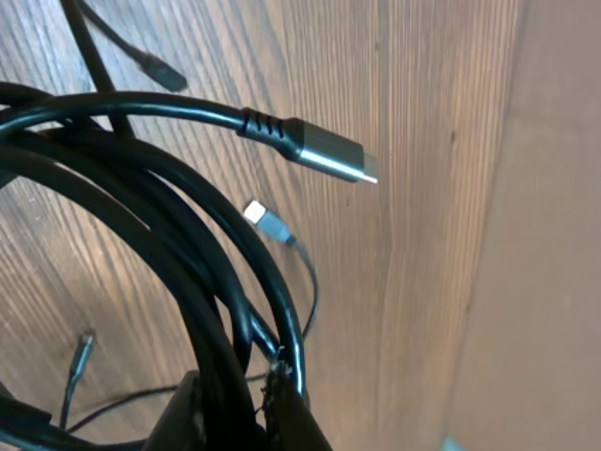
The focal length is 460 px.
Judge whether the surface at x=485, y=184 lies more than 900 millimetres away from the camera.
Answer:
No.
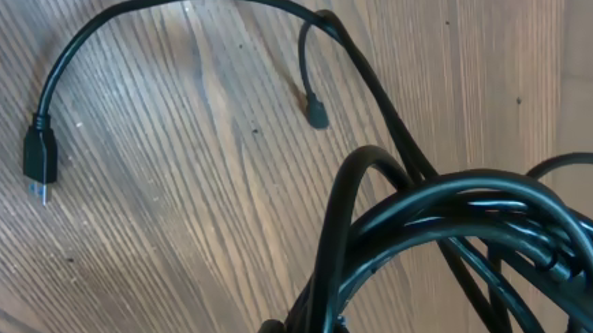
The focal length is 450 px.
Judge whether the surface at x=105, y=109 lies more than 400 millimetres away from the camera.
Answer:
No.
